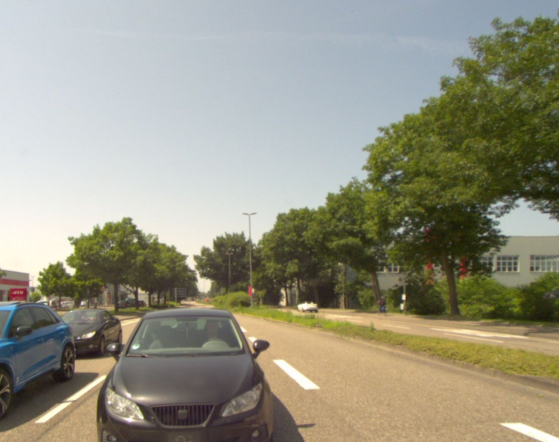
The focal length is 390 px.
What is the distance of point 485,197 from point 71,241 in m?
35.2

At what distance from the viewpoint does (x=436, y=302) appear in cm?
4332

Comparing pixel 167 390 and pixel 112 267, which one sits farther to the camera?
pixel 112 267

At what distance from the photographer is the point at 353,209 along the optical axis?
44.8m

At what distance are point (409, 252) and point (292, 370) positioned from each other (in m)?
26.5

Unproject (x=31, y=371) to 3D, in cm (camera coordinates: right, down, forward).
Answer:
(-394, 231, 534)

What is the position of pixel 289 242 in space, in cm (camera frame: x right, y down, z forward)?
(97, 342, 6169)

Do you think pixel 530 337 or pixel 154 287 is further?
pixel 154 287

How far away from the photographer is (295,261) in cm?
6074

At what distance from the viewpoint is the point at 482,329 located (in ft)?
69.8

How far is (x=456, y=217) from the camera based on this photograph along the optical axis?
95.2ft

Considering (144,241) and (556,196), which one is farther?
(144,241)

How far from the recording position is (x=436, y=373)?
8257mm

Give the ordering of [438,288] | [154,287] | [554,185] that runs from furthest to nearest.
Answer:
[154,287] > [438,288] > [554,185]

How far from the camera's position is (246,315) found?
3309 cm

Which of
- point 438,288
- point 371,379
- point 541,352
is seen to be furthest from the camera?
point 438,288

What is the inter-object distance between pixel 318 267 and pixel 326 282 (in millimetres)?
3977

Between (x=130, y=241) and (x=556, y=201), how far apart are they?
3448cm

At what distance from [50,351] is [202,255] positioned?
72.3 metres

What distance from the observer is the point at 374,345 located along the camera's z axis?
1216cm

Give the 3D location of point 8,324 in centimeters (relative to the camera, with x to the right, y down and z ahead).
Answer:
(-417, 153, 525)

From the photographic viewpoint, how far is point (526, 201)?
22158mm

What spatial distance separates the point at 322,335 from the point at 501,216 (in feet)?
66.6
